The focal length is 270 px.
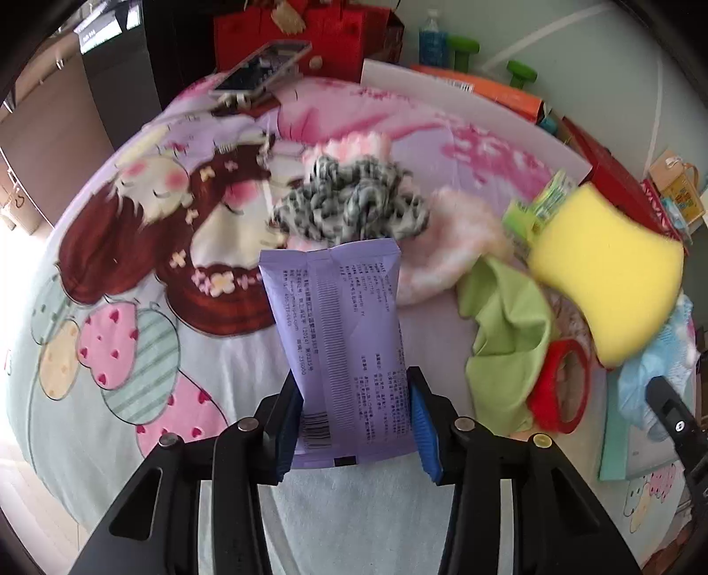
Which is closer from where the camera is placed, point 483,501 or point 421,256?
point 483,501

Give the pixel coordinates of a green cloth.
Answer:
(508, 335)

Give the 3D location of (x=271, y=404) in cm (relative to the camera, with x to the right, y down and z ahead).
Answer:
(-3.0, 3.7, 9.2)

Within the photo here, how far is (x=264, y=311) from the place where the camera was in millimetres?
150

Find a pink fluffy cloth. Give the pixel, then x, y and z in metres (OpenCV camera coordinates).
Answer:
[447,256], at (0.052, -0.026, 0.141)

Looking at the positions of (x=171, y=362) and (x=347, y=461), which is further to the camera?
(x=171, y=362)

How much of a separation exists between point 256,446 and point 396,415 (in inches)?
2.22

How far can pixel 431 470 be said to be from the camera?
6.9cm

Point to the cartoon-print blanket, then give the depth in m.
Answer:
(132,274), 0.146 m

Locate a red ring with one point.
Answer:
[561, 389]

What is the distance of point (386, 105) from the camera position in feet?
0.900

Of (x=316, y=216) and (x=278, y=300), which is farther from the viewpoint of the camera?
(x=316, y=216)

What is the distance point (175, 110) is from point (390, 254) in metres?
0.335

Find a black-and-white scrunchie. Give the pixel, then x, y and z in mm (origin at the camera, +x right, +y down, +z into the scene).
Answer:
[349, 203], at (-2, -50, 129)

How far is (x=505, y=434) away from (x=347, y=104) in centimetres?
35.5

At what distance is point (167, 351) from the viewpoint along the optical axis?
0.433 feet

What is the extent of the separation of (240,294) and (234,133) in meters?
0.177

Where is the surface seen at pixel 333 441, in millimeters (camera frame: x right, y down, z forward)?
(-8, 56, 101)

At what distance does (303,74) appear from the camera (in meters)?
0.325

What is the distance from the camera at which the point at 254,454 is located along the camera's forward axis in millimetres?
69

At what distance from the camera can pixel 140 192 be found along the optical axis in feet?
0.534

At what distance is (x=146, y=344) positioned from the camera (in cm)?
13.1

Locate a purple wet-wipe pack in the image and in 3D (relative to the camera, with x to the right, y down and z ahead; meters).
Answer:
[341,345], at (-0.004, 0.016, 0.102)
